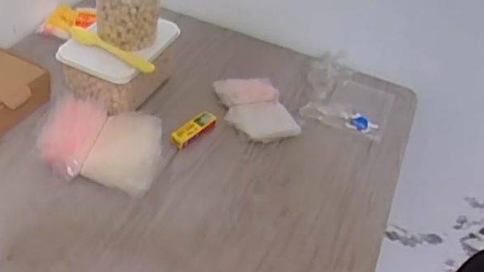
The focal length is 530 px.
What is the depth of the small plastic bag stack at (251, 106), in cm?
91.8
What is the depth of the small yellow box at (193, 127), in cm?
85.1
